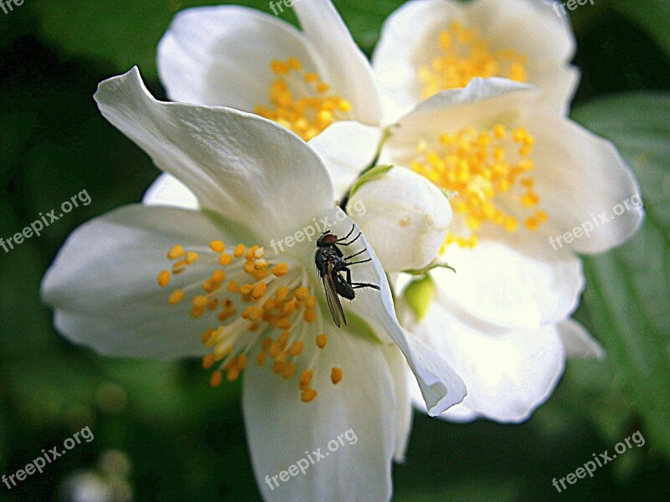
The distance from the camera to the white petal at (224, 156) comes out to 0.065 m.
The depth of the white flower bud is 0.065 m.
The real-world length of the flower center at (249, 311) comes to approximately 0.015 m.
